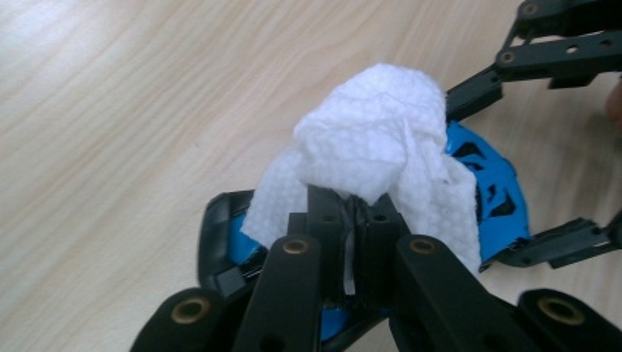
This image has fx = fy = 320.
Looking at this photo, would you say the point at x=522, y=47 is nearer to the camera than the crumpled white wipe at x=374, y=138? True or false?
False.
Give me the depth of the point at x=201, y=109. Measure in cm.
Roughly 16.4cm.
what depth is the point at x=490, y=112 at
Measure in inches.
Roughly 7.5in.
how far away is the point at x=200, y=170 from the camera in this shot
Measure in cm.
Roughly 15.2cm.
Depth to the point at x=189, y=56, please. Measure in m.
Roughly 0.174m.
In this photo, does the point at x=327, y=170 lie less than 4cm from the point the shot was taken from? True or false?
False.
